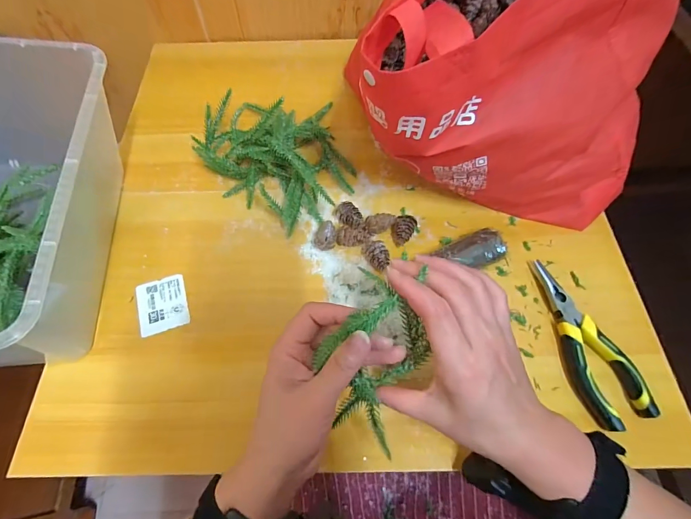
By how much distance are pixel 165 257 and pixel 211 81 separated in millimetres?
311

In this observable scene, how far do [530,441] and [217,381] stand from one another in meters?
0.27

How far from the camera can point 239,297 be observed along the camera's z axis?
374mm

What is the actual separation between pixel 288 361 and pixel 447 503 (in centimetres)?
24.4

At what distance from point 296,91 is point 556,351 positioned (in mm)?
473

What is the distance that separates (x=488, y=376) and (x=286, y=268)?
9.23 inches

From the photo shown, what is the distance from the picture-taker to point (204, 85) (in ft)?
1.76

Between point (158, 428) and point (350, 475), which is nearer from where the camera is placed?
point (158, 428)

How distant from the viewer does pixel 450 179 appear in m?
0.37

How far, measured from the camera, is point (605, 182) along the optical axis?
0.39 meters

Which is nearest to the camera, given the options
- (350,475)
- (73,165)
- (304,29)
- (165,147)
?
(73,165)

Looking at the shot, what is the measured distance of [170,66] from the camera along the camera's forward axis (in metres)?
0.54

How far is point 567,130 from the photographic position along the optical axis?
13.65 inches

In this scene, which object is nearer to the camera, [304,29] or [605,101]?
[605,101]

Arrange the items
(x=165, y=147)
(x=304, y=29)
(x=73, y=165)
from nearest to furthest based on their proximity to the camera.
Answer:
(x=73, y=165) < (x=165, y=147) < (x=304, y=29)

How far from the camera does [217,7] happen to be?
0.54m

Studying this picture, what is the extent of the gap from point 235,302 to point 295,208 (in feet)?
0.40

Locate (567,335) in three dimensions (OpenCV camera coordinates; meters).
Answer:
(0.210, 0.072, 0.350)

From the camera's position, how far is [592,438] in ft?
0.81

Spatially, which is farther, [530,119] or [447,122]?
[530,119]

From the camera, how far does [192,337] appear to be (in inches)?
13.83

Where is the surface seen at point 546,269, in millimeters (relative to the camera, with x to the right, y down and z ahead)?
(213, 10, 392)

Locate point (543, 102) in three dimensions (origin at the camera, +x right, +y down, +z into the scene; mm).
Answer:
(173, -138, 324)
